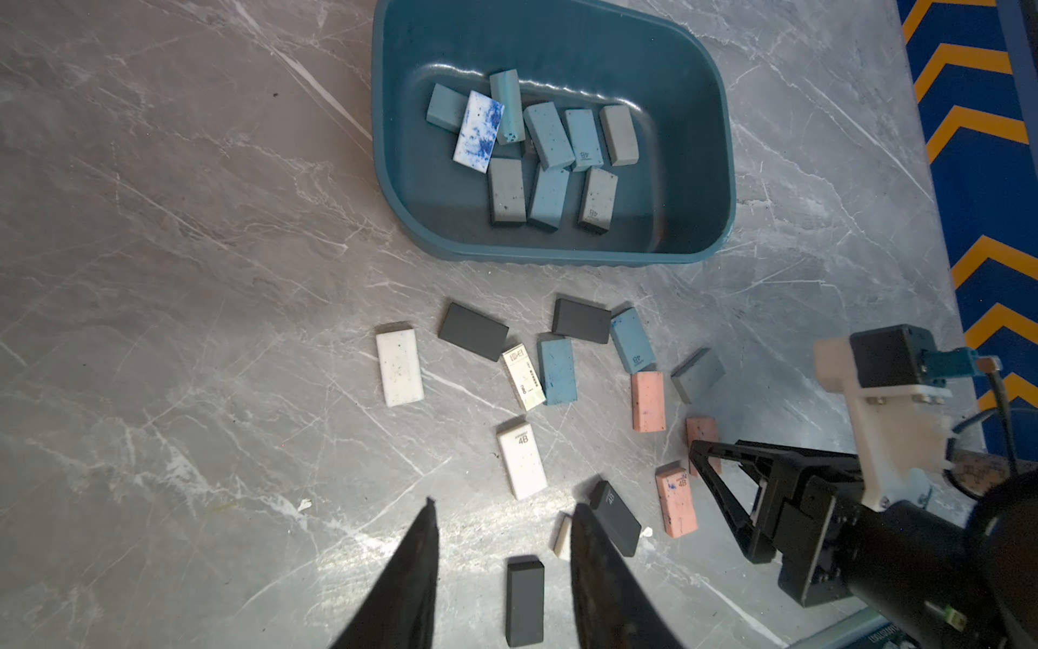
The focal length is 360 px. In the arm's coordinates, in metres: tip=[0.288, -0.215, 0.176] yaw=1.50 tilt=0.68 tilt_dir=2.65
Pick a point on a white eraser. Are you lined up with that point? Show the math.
White eraser: pixel (398, 345)
Going straight down, the gripper lands at: (433, 432)
Gap right in the picture ~ -0.026 m
Gap up in the picture ~ 0.054 m
Picture right, in the arm's axes = (cos(yaw), sin(yaw)) = (cos(1.50), sin(1.50)) = (0.071, 0.997)
Picture up, in the arm's axes = (-sin(yaw), cos(yaw)) = (-0.997, 0.071)
Move = gap right * picture right + gap up * picture up = -0.026 * (0.071, 0.997) + 0.054 * (-0.997, 0.071) = (-0.056, -0.022) m
Target = tip + move = (0.288, -0.215) + (-0.056, -0.022) = (0.232, -0.237) m
Distance to move = sqrt((-0.056)**2 + (-0.022)**2) = 0.060 m
Lined up (within 0.02 m)? 0.060 >= 0.02, so no
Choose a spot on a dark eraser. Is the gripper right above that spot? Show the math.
Dark eraser: pixel (470, 330)
Going straight down, the gripper lands at: (433, 432)
Gap right in the picture ~ 0.021 m
Gap up in the picture ~ 0.065 m
Picture right, in the arm's axes = (cos(yaw), sin(yaw)) = (cos(1.50), sin(1.50)) = (0.071, 0.997)
Picture up, in the arm's axes = (-sin(yaw), cos(yaw)) = (-0.997, 0.071)
Move = gap right * picture right + gap up * picture up = 0.021 * (0.071, 0.997) + 0.065 * (-0.997, 0.071) = (-0.063, 0.026) m
Target = tip + move = (0.288, -0.215) + (-0.063, 0.026) = (0.225, -0.189) m
Distance to move = sqrt((-0.063)**2 + 0.026**2) = 0.068 m
Lined up (within 0.02 m)? 0.068 >= 0.02, so no
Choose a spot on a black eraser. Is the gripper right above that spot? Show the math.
Black eraser: pixel (618, 521)
Going straight down, the gripper lands at: (433, 432)
Gap right in the picture ~ 0.132 m
Gap up in the picture ~ -0.064 m
Picture right, in the arm's axes = (cos(yaw), sin(yaw)) = (cos(1.50), sin(1.50)) = (0.071, 0.997)
Picture up, in the arm's axes = (-sin(yaw), cos(yaw)) = (-0.997, 0.071)
Move = gap right * picture right + gap up * picture up = 0.132 * (0.071, 0.997) + (-0.064) * (-0.997, 0.071) = (0.073, 0.127) m
Target = tip + move = (0.288, -0.215) + (0.073, 0.127) = (0.361, -0.088) m
Distance to move = sqrt(0.073**2 + 0.127**2) = 0.146 m
Lined up (within 0.02 m)? 0.146 >= 0.02, so no
